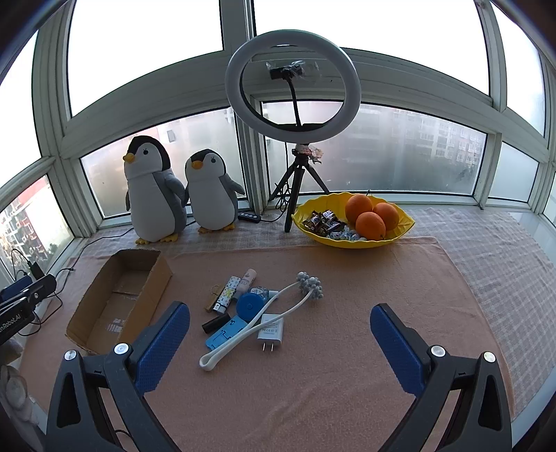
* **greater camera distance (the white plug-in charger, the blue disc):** the blue disc
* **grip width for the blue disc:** 4 centimeters
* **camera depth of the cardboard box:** 37 centimeters
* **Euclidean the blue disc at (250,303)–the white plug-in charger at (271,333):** 7 centimeters
